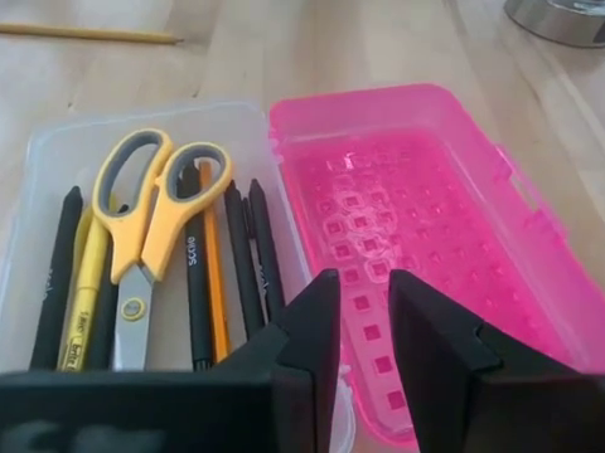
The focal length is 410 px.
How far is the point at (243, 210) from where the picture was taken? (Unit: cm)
24.4 centimetres

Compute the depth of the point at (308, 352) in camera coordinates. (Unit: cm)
6.3 centimetres

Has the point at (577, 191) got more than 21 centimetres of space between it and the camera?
Yes

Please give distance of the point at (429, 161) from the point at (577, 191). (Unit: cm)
10.7 centimetres

